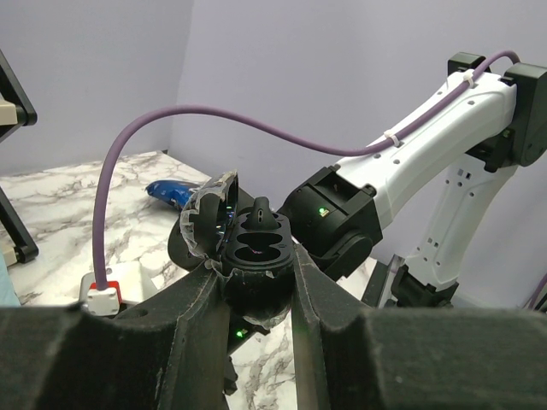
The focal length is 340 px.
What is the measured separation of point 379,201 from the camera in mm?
283

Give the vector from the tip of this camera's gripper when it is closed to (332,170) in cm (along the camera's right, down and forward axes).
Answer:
(5.9, -5.4, 16.0)

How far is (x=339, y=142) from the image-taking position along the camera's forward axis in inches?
32.08

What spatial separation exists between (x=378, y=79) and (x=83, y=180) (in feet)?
2.25

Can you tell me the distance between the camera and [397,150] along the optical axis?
301 mm

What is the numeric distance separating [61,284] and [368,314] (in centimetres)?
53.9

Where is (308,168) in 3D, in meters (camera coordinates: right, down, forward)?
(0.086, -0.105, 0.870)

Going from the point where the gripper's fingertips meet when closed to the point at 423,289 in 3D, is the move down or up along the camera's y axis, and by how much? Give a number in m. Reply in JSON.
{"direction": "down", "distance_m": 0.099}

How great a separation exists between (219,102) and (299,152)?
0.904ft

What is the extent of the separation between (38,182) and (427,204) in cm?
84.4

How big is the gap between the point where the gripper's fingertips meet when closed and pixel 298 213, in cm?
15.0

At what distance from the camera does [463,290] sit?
780mm

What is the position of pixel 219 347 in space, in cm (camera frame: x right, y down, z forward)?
(-1.7, 4.2, 10.2)

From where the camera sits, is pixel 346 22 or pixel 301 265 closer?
pixel 301 265

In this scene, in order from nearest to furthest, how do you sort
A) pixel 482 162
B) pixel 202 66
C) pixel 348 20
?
pixel 482 162 → pixel 348 20 → pixel 202 66

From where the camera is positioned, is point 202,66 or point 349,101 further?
point 202,66

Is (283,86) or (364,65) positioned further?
(283,86)

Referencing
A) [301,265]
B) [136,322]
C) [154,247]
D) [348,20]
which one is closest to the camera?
[136,322]

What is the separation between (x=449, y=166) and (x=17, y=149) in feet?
2.56

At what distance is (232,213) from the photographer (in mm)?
125

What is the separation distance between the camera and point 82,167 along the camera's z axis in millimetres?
778

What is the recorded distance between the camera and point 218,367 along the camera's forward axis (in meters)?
0.10

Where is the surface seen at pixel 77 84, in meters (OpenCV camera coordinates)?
(-0.427, -0.267, 0.713)

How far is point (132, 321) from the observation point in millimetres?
67

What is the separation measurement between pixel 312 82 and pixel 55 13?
537mm

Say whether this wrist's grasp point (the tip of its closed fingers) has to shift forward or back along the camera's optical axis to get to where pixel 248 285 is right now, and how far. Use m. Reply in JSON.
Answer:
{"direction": "back", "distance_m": 0.049}

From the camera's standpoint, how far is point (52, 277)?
0.47 meters
